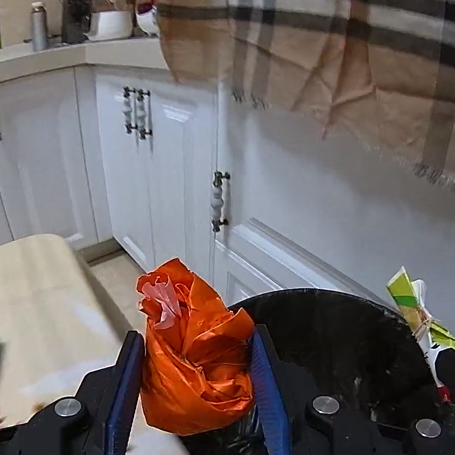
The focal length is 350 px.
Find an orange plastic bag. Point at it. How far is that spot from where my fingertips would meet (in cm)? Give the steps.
Where the fingertips would meet: at (194, 344), depth ≈ 13.1 cm
Orange plastic bag: at (195, 370), depth ≈ 9.9 cm
Ahead = object depth - fingertip depth = 9.9 - 13.1 = -3.2 cm
Right of the fingertips ≈ 0.0 cm
Down from the fingertips ≈ 0.0 cm
Total distance = √(ahead² + right² + down²) = √((-3.2)² + 0.0² + 0.0²) = 3.2 cm
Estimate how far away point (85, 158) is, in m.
1.057
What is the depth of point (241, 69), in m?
0.399
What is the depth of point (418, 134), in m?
0.256
